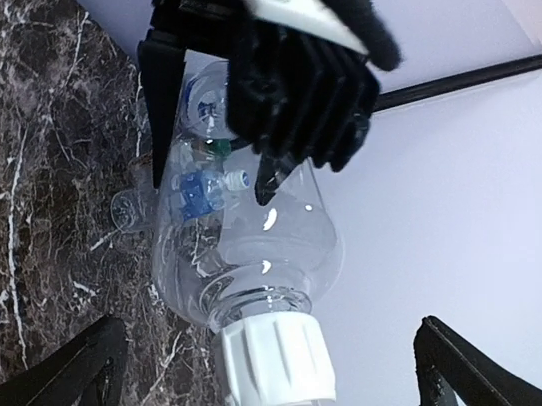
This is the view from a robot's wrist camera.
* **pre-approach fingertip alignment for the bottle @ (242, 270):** Left by 0.8 centimetres, up by 2.5 centimetres
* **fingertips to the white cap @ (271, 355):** 2.5 centimetres
